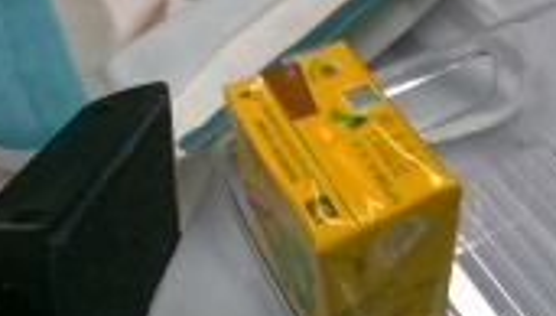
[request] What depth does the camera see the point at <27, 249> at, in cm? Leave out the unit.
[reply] 6.8
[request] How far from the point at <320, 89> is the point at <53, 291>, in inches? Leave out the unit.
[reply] 5.3
